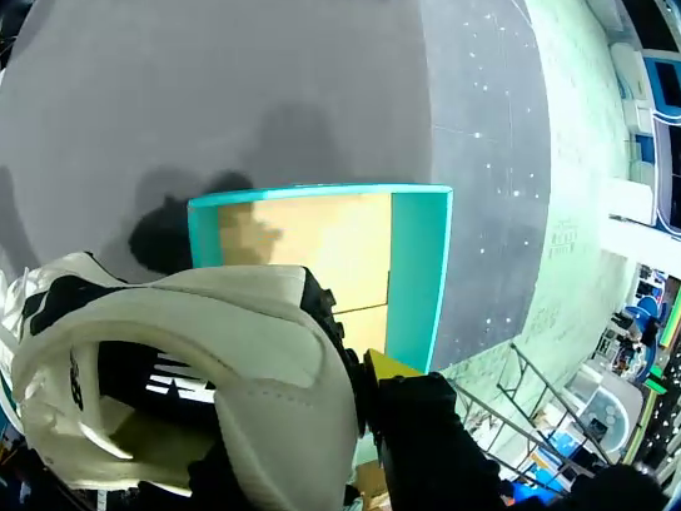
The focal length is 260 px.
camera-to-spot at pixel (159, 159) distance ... 30 cm
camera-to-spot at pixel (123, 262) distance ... 32 cm
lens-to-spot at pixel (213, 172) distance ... 34 cm
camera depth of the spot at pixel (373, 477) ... 173 cm
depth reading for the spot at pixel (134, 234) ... 31 cm
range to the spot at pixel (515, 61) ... 44 cm
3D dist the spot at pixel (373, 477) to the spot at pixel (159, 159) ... 261 cm
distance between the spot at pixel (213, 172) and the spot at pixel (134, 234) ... 16 cm
